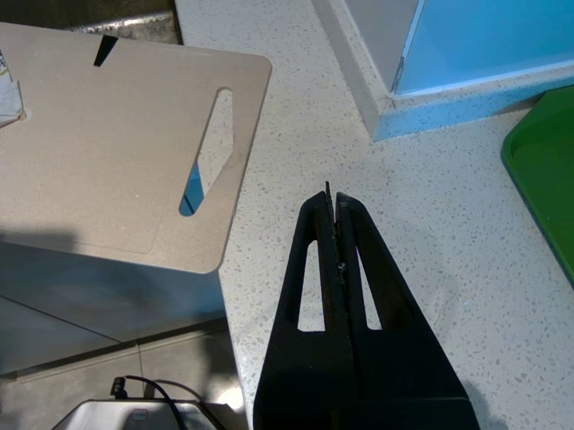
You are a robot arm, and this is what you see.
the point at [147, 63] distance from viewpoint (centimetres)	43.6
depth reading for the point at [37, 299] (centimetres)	65.4
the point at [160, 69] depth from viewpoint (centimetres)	43.3
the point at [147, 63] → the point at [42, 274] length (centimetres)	33.9
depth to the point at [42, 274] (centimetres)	57.0
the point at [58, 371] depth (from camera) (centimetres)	113.6
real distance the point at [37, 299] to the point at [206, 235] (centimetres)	46.1
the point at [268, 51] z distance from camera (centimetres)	44.5
